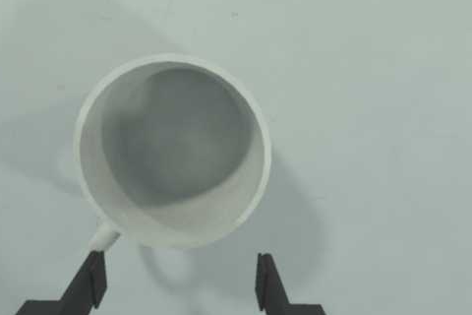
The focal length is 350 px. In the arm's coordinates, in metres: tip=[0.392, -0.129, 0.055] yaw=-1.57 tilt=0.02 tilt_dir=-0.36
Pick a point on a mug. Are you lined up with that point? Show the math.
Mug: pixel (170, 153)
Spot straight below the gripper: (187, 214)
Error right in the image ≈ -0.011 m
Error up in the image ≈ 0.046 m
Image right, in the arm's axes = (cos(yaw), sin(yaw)) = (cos(-1.57), sin(-1.57)) = (0.001, -1.000)
Image up, in the arm's axes = (-sin(yaw), cos(yaw)) = (1.000, 0.001)
Move = error right × image right + error up × image up = -0.011 × (0.001, -1.000) + 0.046 × (1.000, 0.001) = (0.046, 0.011) m
New position = tip + move = (0.392, -0.129) + (0.046, 0.011) = (0.438, -0.118) m
Length of the move = √(0.046² + 0.011²) = 0.047 m
Lined up (within 0.02 m)? 0.047 ≥ 0.02, so no
